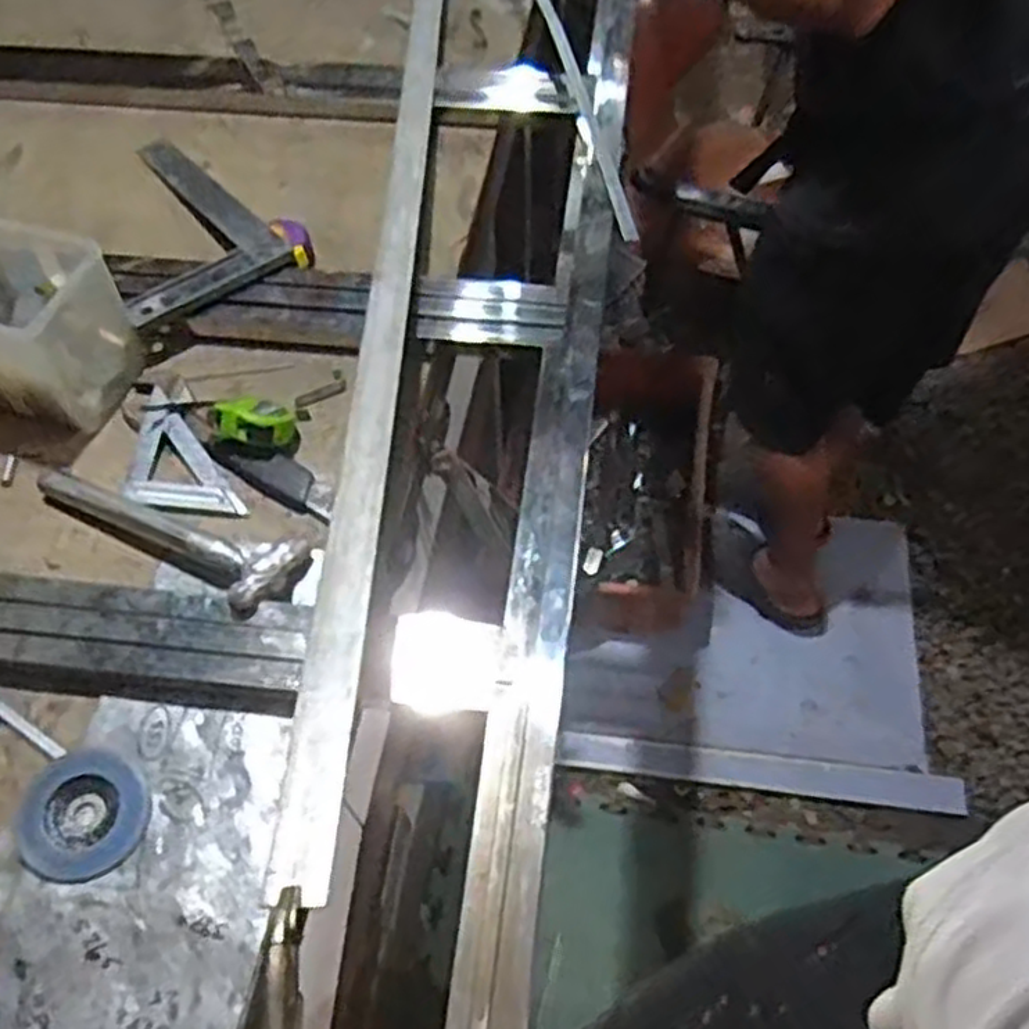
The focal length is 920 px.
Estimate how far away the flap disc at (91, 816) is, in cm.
71.6
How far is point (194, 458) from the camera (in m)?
0.864
